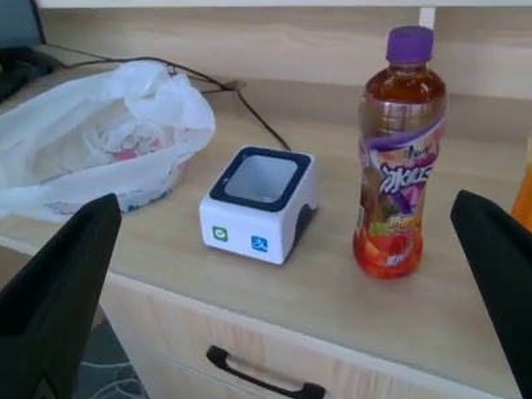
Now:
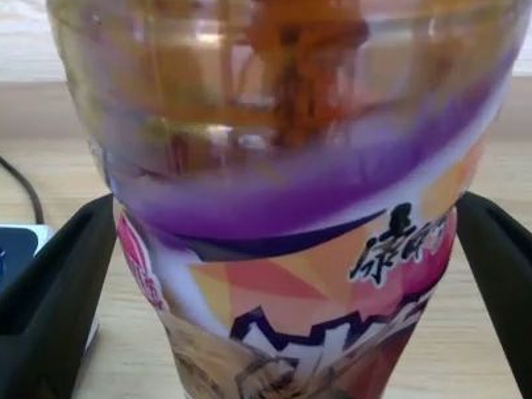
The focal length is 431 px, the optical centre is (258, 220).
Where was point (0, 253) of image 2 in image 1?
[297, 162]
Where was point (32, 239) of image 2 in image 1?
[308, 158]
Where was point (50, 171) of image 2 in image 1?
[292, 135]
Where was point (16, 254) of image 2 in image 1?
[303, 163]
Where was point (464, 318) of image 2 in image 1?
hidden
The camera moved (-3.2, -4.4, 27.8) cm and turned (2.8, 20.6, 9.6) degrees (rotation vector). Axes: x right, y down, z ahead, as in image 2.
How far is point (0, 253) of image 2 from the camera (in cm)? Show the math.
Same point in image 1: (297, 162)
Lens distortion: small
With the camera's turn undone = (297, 162) rotated by (-2.8, -20.6, -9.6) degrees = (131, 189)
Parallax in x = 131 - 0 = 131 px
Pixels from centre = 131 - 258 = -127 px
Depth = (focal length * move right - pixels from centre * move ahead) / parallax = (431 * (-3.2) - (-127) * 27.8) / 131 = (-1379.2 - (-3530.6)) / 131 = 2151.4 / 131 = 16.4 cm
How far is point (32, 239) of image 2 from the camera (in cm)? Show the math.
Same point in image 1: (308, 158)
Lens distortion: small
With the camera's turn undone = (308, 158) rotated by (-2.8, -20.6, -9.6) degrees = (142, 184)
Parallax in x = 142 - 32 = 110 px
Pixels from centre = 142 - 258 = -116 px
Depth = (focal length * move right - pixels from centre * move ahead) / parallax = (431 * (-3.2) - (-116) * 27.8) / 110 = (-1379.2 - (-3224.8)) / 110 = 1845.6 / 110 = 16.8 cm
